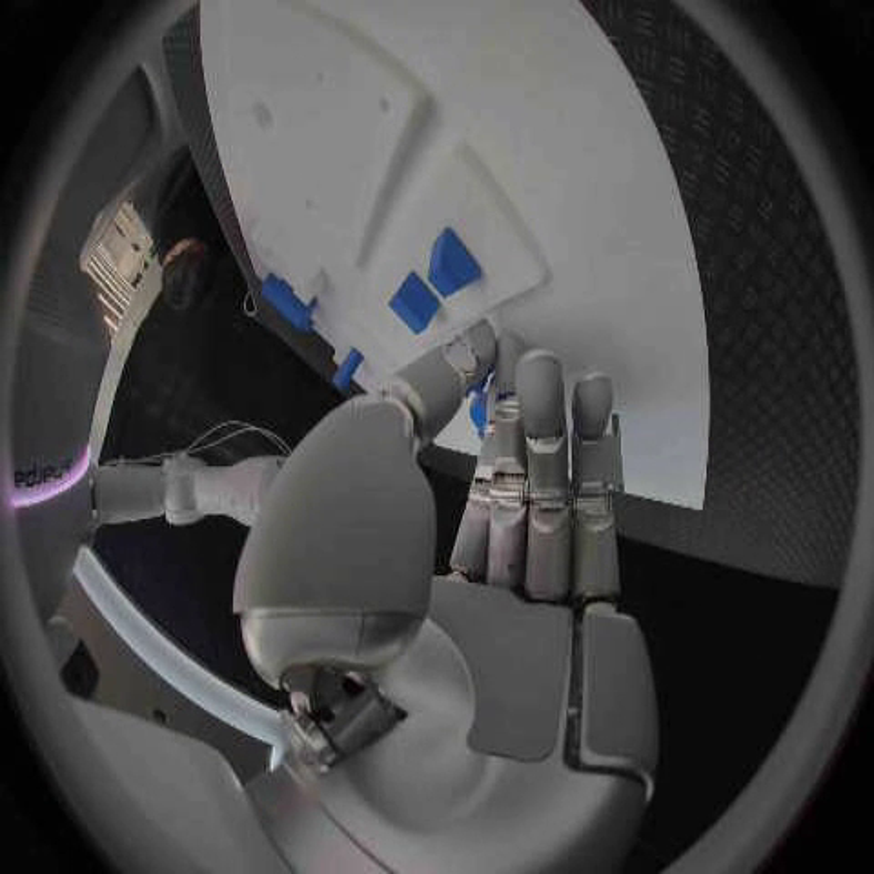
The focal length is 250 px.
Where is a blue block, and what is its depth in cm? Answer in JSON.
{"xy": [454, 268], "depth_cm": 8.6}
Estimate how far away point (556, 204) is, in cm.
6.3
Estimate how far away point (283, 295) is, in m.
0.22
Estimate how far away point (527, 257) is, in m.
0.08
